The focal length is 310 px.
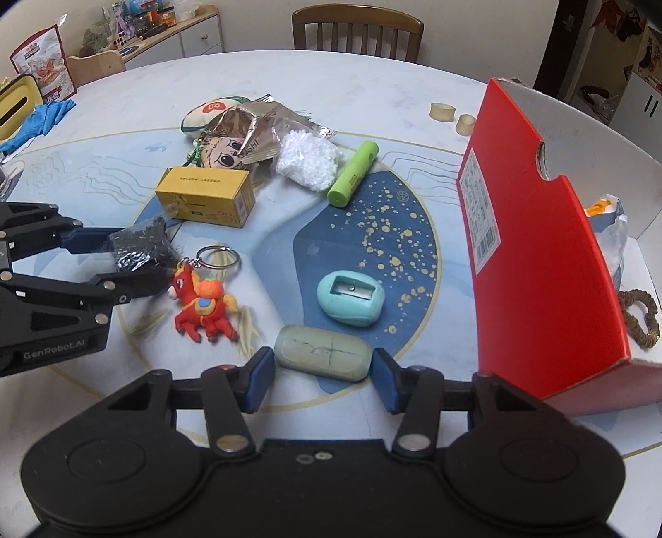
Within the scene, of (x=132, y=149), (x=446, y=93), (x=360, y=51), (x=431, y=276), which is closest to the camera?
(x=431, y=276)

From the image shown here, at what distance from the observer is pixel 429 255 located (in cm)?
19.9

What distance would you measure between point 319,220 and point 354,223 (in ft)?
0.083

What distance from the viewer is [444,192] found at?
0.759 feet

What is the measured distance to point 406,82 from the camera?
1.158ft

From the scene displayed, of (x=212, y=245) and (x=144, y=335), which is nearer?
(x=144, y=335)

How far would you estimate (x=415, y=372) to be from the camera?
0.314 ft

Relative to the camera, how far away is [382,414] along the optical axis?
0.486ft

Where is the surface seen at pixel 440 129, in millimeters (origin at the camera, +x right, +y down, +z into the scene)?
(118, -167, 285)

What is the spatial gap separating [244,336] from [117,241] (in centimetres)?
10.8

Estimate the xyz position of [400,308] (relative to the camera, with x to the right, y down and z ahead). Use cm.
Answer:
(4.1, 1.5, 18.0)

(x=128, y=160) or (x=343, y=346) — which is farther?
(x=128, y=160)

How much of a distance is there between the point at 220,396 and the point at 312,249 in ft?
0.457

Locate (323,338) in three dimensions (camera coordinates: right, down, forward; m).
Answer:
(-0.004, 0.025, 0.139)

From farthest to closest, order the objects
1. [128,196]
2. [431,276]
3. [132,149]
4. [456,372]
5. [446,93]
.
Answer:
[446,93], [132,149], [128,196], [431,276], [456,372]

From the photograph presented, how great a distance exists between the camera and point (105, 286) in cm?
13.3

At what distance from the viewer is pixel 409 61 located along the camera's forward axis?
0.813 m

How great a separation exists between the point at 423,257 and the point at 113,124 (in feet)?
1.588

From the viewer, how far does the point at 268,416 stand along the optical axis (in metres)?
0.147

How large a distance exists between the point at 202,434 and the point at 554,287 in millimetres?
180

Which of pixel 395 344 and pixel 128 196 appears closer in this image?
pixel 395 344

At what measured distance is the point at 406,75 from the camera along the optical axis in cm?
36.8

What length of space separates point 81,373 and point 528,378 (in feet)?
0.862
